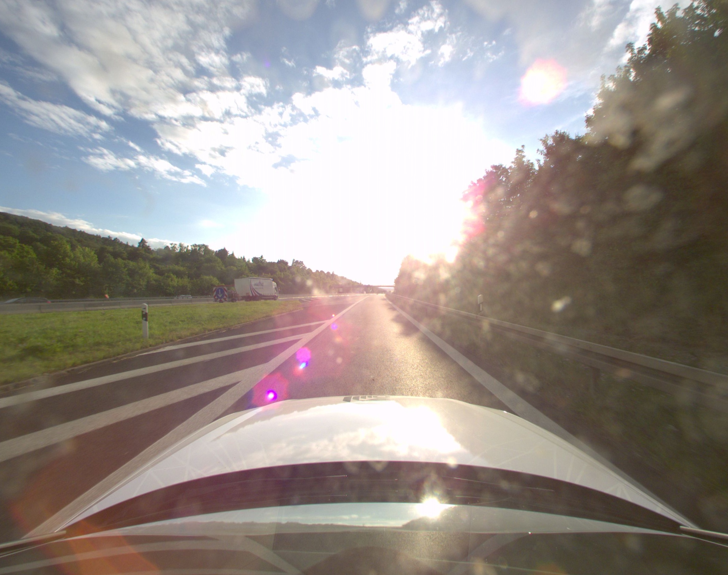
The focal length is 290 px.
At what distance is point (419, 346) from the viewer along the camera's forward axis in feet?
24.6

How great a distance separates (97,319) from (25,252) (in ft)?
289

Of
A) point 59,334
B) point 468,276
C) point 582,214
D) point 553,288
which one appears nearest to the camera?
point 59,334

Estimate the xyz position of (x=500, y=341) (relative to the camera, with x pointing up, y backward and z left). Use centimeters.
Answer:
(-143, -771, -364)

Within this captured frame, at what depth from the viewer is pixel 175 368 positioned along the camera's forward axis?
18.2ft

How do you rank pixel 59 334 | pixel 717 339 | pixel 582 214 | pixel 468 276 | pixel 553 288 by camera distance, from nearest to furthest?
pixel 717 339
pixel 59 334
pixel 582 214
pixel 553 288
pixel 468 276

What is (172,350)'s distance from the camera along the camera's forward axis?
722 cm

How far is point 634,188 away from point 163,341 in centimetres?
1358

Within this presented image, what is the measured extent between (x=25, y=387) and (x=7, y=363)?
141 cm

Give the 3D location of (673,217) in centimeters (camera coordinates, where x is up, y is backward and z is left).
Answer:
(180, -748, -801)

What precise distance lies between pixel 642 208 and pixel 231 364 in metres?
11.5

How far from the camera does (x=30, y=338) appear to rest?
7.08m

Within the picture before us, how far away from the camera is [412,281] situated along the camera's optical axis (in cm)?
5278

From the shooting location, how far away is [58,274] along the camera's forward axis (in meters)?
55.8

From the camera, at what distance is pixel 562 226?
11.2 metres

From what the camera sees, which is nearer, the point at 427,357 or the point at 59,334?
the point at 427,357

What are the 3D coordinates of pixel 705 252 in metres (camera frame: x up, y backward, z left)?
(0.81, -6.81, -8.04)

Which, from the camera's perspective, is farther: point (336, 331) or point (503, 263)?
point (503, 263)

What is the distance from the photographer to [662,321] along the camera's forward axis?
6.27 metres

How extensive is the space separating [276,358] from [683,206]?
9.89 m

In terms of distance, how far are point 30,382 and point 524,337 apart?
852cm

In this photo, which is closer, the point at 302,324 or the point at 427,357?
the point at 427,357

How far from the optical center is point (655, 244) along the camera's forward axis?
25.0 feet
